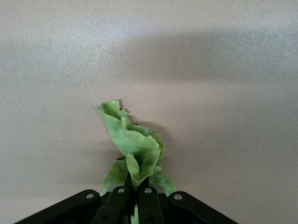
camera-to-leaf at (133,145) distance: 13.2 centimetres
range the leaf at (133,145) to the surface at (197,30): 9.1 centimetres
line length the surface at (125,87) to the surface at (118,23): 4.4 centimetres
